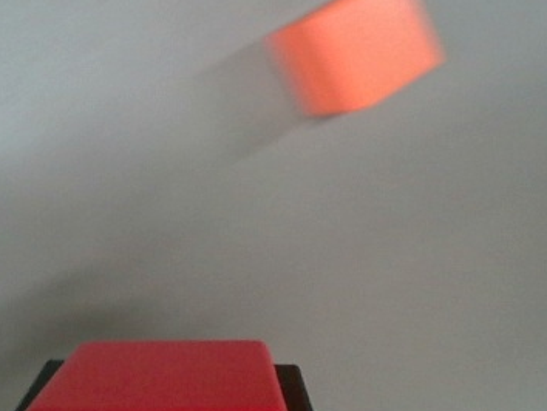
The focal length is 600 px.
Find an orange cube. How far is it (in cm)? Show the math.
Location: (349, 53)
Edges: (335, 1), (384, 97)
Size in the image = sqrt((384 - 335)**2 + (97 - 1)**2) = 108 px
True size ~ 5.2 cm
Distance from the camera = focal length * true size / size in the image = 600 * 5.2 / 108 = 28.9 cm
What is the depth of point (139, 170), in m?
0.297
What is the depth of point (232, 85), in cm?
31.1
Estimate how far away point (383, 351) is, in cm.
34.4
